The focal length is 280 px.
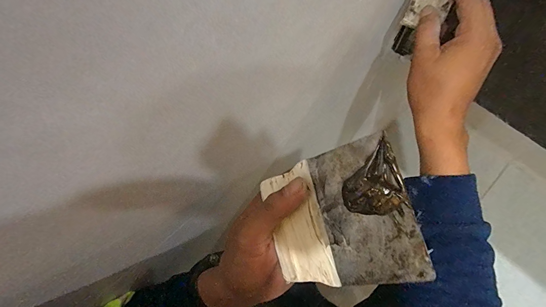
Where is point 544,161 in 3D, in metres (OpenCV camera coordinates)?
(0.883, 0.027, 0.925)

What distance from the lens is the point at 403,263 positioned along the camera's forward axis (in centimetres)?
16.9

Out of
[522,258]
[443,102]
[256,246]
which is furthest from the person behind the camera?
[522,258]

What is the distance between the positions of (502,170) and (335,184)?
107.1 cm

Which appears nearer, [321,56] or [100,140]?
[100,140]

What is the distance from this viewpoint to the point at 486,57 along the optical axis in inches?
10.37

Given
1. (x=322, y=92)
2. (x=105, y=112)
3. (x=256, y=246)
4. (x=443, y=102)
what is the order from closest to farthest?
(x=105, y=112), (x=256, y=246), (x=443, y=102), (x=322, y=92)

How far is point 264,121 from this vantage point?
305mm

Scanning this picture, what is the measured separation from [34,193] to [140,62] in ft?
0.314

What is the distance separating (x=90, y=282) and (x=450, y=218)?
353 mm

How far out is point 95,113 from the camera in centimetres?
15.3

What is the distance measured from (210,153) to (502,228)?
3.565 feet

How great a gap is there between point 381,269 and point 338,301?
1.414ft

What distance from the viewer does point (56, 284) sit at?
23.7cm

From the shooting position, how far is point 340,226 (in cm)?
19.3

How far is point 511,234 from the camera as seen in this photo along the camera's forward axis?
0.930m

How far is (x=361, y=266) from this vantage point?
7.28 inches

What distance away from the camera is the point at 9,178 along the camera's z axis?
14.4 centimetres

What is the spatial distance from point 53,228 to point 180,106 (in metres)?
0.117

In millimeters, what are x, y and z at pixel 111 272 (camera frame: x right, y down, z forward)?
(-166, 122, 293)

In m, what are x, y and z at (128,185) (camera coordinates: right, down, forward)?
(-0.109, 0.024, 0.216)

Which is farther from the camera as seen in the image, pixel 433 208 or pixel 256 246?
pixel 433 208

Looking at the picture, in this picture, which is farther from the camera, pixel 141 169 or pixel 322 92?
pixel 322 92
